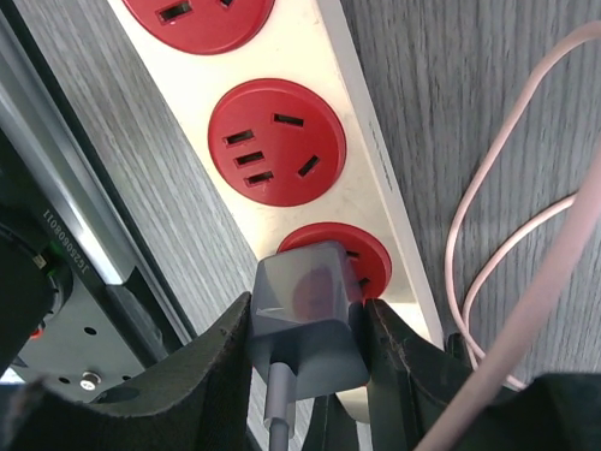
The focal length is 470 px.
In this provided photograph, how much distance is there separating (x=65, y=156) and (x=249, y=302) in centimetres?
10.6

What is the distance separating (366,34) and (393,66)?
13mm

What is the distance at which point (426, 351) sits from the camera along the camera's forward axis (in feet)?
0.313

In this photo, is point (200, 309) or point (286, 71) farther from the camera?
point (200, 309)

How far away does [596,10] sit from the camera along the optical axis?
0.410ft

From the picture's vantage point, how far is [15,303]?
18.2 cm

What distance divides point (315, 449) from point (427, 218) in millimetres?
103

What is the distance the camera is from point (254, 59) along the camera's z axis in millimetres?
116

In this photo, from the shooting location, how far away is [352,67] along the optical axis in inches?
5.10

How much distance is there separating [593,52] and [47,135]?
0.186 m

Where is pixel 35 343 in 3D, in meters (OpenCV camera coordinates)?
(-0.140, 0.062, 0.252)

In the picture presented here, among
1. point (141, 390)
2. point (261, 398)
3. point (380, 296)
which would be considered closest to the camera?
point (141, 390)

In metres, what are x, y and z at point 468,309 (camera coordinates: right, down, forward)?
(0.071, 0.036, 0.196)

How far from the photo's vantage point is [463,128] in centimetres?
15.1

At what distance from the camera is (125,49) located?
15.2 centimetres

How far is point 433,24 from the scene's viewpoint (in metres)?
0.134

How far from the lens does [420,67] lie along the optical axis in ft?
0.465

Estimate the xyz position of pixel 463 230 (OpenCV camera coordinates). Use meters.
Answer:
(0.061, 0.002, 0.175)

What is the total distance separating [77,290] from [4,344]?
4.6cm

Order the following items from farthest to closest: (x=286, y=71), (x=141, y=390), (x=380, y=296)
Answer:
(x=380, y=296), (x=286, y=71), (x=141, y=390)

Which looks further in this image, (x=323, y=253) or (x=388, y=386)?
(x=323, y=253)
